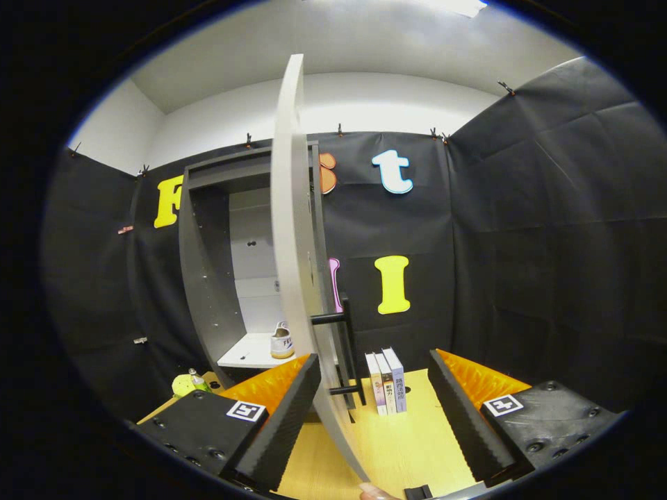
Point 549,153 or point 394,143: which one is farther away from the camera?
point 394,143
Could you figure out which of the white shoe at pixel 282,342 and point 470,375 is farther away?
white shoe at pixel 282,342
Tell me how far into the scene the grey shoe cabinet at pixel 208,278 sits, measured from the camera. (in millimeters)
595
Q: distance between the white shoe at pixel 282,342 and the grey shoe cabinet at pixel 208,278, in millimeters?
297
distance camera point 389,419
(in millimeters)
498
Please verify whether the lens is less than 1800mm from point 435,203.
yes
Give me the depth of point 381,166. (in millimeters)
1030
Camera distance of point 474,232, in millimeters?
883
